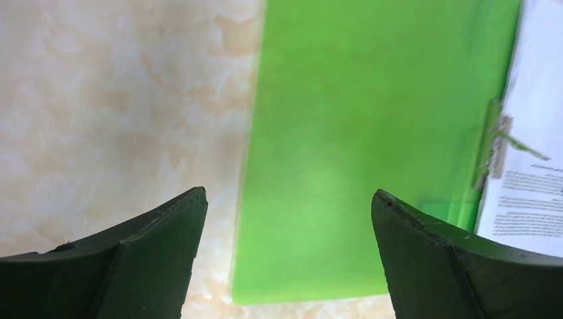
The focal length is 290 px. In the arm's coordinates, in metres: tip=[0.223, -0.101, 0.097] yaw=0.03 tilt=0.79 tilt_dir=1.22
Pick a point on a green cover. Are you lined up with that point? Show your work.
Green cover: at (382, 76)
Going straight down, the gripper lands at: (249, 168)
Offset right in the picture: about 0.121 m
Offset up in the picture: about 0.075 m
Picture right, in the arm's axes = (cos(yaw), sin(yaw)) = (cos(0.03), sin(0.03)) = (1.000, 0.030)
Picture up, in the arm's axes = (-sin(yaw), cos(yaw)) = (-0.030, 1.000)
Move = offset right * picture right + offset up * picture up = 0.121 * (1.000, 0.030) + 0.075 * (-0.030, 1.000) = (0.119, 0.079) m
New position = tip + move = (0.223, -0.101) + (0.119, 0.079) = (0.342, -0.022) m
Distance to move = sqrt(0.119^2 + 0.079^2) = 0.143 m
Lined up (within 0.02 m)? 0.143 >= 0.02, so no
